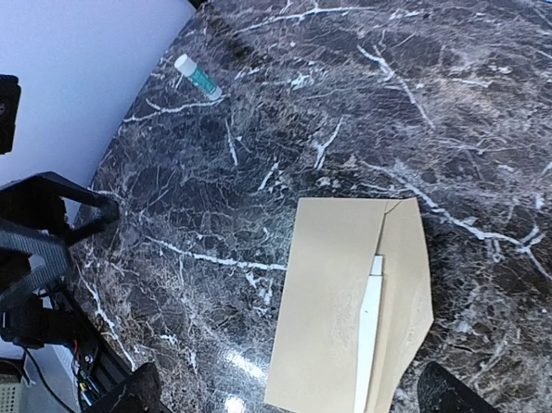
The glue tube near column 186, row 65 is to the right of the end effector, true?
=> no
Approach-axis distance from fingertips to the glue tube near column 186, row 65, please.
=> ~38.5 cm
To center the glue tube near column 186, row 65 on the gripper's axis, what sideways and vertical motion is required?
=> 14.3 cm left, 11.7 cm up
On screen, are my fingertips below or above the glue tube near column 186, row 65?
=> below
